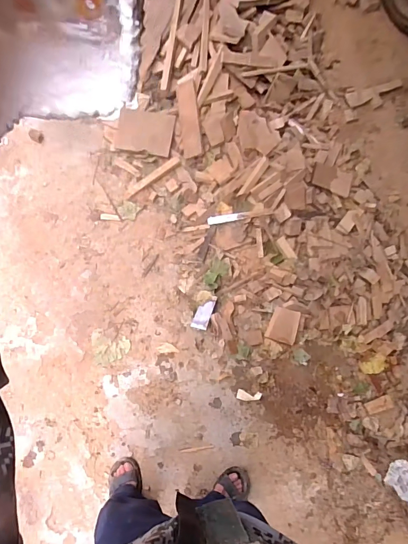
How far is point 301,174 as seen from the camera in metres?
1.56

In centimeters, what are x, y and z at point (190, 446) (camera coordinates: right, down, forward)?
(-4.8, 63.1, 128.8)

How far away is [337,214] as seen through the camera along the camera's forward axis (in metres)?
1.58

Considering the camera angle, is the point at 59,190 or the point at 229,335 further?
the point at 59,190

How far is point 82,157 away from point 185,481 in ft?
4.49

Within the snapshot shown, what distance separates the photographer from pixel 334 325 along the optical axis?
4.730 ft

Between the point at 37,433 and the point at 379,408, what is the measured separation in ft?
3.98

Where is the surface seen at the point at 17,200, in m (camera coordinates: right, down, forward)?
(-0.787, -0.277, 1.659)

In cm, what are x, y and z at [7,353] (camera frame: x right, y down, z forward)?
(-74.8, 31.2, 137.4)

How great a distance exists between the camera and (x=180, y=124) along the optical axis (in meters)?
1.72

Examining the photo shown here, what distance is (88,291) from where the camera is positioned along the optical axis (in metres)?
1.51

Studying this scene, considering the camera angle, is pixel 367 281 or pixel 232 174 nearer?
pixel 367 281

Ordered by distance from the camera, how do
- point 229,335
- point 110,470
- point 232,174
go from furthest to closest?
point 232,174 → point 229,335 → point 110,470

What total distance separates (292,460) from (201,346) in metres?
0.52

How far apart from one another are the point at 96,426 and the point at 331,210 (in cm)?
118.7

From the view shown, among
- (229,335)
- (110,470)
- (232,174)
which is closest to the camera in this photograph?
(110,470)

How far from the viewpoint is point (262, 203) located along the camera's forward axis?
1561mm

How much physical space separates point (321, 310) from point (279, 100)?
2.790 ft

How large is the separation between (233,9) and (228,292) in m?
1.02

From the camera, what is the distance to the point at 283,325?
1438mm

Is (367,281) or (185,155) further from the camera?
(185,155)

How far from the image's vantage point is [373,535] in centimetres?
115.9

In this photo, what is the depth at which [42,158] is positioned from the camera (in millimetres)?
1742
